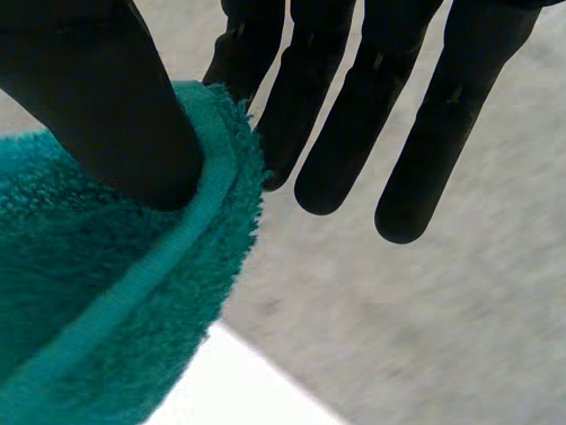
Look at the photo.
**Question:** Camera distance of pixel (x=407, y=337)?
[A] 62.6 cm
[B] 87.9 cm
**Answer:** [A]

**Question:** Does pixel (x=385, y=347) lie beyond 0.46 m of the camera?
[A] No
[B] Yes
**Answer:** [B]

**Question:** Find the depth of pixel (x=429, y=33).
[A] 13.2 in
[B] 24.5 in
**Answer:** [B]

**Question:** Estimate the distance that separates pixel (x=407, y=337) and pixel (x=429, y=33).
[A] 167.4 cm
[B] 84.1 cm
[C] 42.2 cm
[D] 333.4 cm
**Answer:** [C]

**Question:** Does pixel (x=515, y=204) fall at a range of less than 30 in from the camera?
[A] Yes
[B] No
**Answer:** [A]

